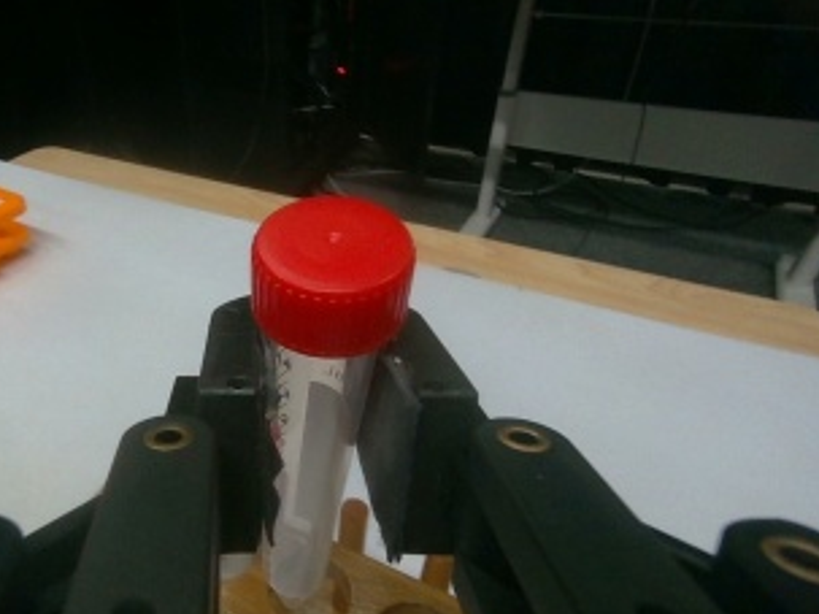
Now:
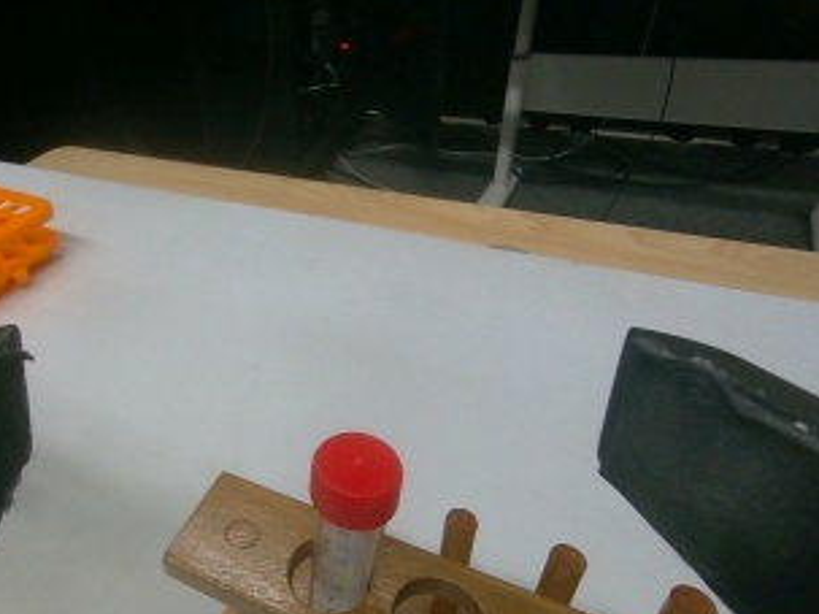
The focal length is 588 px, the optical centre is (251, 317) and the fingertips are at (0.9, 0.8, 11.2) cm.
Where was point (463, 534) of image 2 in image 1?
[357, 521]
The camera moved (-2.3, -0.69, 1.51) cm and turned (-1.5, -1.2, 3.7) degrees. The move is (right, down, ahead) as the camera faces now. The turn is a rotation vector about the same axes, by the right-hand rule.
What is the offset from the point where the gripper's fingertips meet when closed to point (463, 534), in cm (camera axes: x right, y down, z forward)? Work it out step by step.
Same point in image 1: (357, 521)
Lens distortion: small
With the camera's turn undone = (357, 521) rotated by (1.5, 1.2, -3.7) degrees = (381, 497)
Disparity in x = 381 - 463 = -82 px
Pixels from centre = 381 - 251 = 130 px
Depth = (focal length * move right - pixels from centre * move ahead) / disparity = (588 * (-2.3) - 130 * 1.51) / (-82) = (-1352.4 - 196.3) / (-82) = -1548.7 / (-82) = 18.9 cm
Right of the camera = (x - centre x) * depth / focal length = (463 - 251) * 18.9 / 588 = 6.8 cm
Down from the camera = (y - centre y) * depth / focal length = (534 - 317) * 18.9 / 588 = 7.0 cm
Offset = (right, down, depth) - fingertips = (6.8, 7.0, 18.9) - (0.9, 0.8, 11.2) = (5.9, 6.2, 7.7) cm
Between the fingers? no
